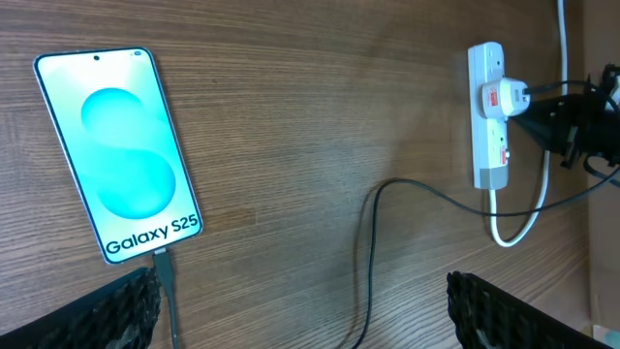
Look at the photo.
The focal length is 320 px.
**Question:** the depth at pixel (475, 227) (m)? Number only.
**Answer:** 0.458

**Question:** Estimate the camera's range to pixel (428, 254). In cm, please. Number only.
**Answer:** 40.5

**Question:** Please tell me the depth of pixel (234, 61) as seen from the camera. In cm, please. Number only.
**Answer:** 26.9

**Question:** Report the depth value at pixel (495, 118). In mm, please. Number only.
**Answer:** 434

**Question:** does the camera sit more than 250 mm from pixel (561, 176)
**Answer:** yes

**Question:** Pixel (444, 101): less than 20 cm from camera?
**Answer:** no

